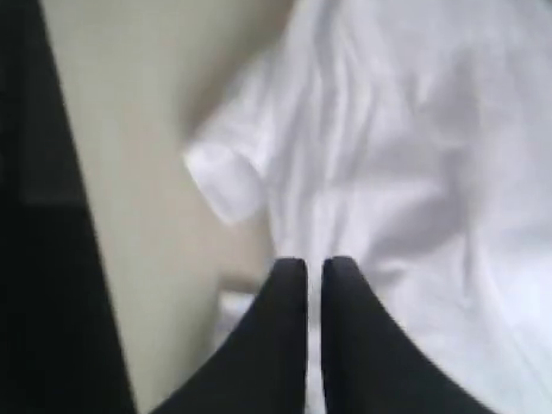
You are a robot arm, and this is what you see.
(1) Sideways, where's the sleeve at pixel column 229, row 157 compared to the fingertips? Measure in m.
Solution: 0.044m to the left
(2) Where along the depth axis is the sleeve at pixel column 229, row 157, counting from the camera? Measure in m.
Solution: Approx. 0.328m
